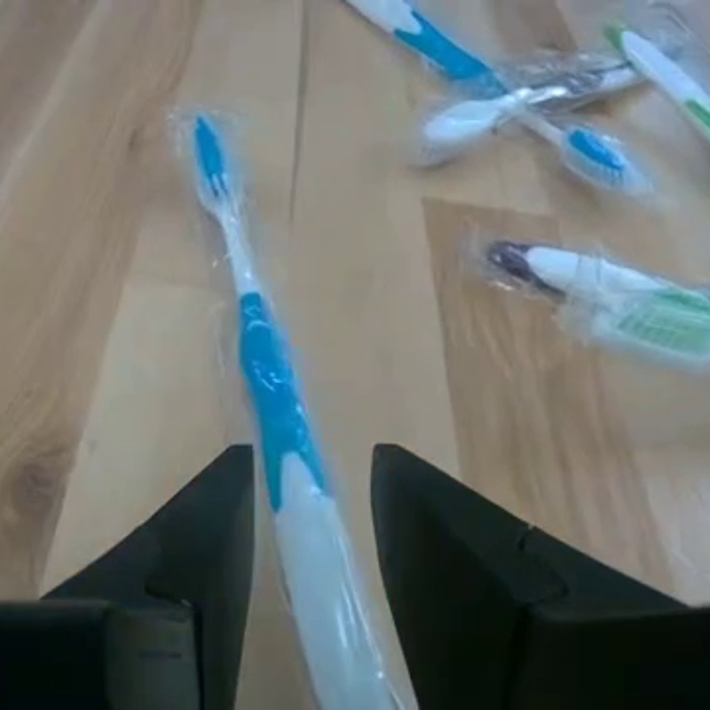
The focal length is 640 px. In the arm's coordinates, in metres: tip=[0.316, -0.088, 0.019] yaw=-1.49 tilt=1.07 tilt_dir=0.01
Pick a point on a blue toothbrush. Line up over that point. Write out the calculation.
Blue toothbrush: at (314, 545)
Going straight down, the gripper lands at: (300, 535)
Gap right in the image ~ 0.003 m
Gap up in the image ~ -0.002 m
Image right, in the arm's axes = (cos(yaw), sin(yaw)) = (cos(-1.49), sin(-1.49)) = (0.081, -0.997)
Image up, in the arm's axes = (-sin(yaw), cos(yaw)) = (0.997, 0.081)
Move = gap right * image right + gap up * image up = 0.003 * (0.081, -0.997) + (-0.002) * (0.997, 0.081) = (-0.002, -0.003) m
Goal = tip + move = (0.316, -0.088) + (-0.002, -0.003) = (0.314, -0.091) m
Distance to move = sqrt((-0.002)**2 + (-0.003)**2) = 0.004 m
Lined up before moving (within 0.02 m)? 0.004 < 0.02, so yes
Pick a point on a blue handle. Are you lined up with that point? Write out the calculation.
Blue handle: at (263, 348)
Going straight down, the gripper lands at: (300, 535)
Gap right in the image ~ -0.007 m
Gap up in the image ~ 0.048 m
Image right, in the arm's axes = (cos(yaw), sin(yaw)) = (cos(-1.49), sin(-1.49)) = (0.081, -0.997)
Image up, in the arm's axes = (-sin(yaw), cos(yaw)) = (0.997, 0.081)
Move = gap right * image right + gap up * image up = -0.007 * (0.081, -0.997) + 0.048 * (0.997, 0.081) = (0.047, 0.011) m
Goal = tip + move = (0.316, -0.088) + (0.047, 0.011) = (0.363, -0.077) m
Distance to move = sqrt(0.047**2 + 0.011**2) = 0.048 m
Lined up (within 0.02 m)? 0.048 >= 0.02, so no
